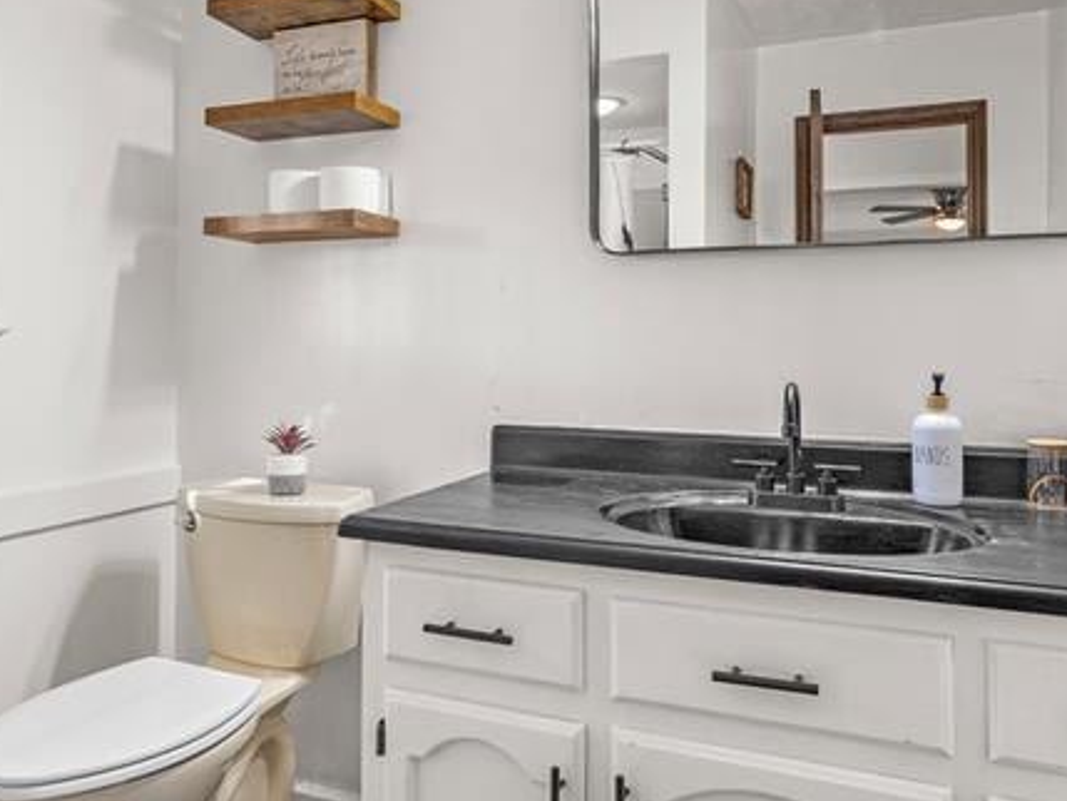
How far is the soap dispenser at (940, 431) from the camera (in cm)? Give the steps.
Endpoints: (935, 372), (938, 506)
Physical span ≈ 22.3 cm
Span in pixels = sqrt((938 - 935)^2 + (506 - 372)^2) = 134 px
Focal length ≈ 920 px
Depth = focal length * physical span / span in pixels = 920 * 22.3 / 134 = 153.1 cm
